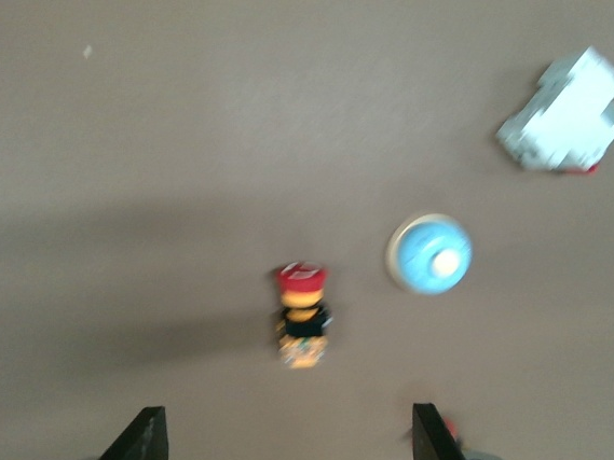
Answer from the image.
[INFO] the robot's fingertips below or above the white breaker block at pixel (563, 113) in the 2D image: below
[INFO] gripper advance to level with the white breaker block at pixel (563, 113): 6 inches
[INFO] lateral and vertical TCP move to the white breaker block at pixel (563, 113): 8 inches right; 6 inches up
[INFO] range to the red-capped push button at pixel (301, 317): 13 inches
